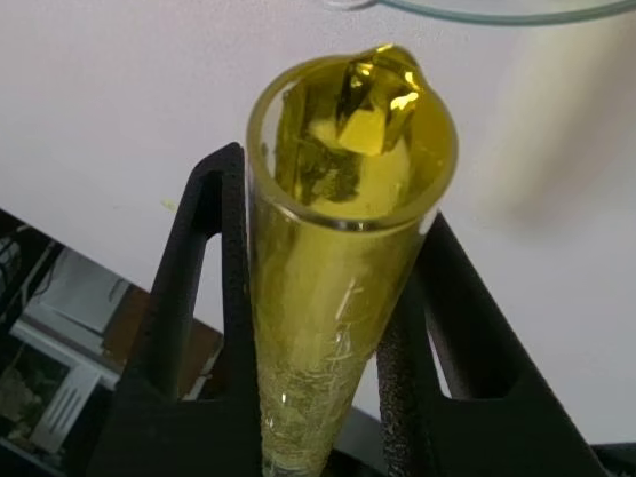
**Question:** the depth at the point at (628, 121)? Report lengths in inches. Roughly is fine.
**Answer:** Approximately 7 inches.

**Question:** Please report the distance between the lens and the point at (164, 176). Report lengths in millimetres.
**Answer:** Approximately 307 millimetres.

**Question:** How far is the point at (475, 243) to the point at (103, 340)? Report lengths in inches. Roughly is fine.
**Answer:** Approximately 94 inches.

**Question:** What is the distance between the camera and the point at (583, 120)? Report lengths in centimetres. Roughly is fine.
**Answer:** Approximately 18 centimetres.

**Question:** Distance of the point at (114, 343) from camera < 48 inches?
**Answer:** No.

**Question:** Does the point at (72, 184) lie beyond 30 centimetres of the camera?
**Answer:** Yes.

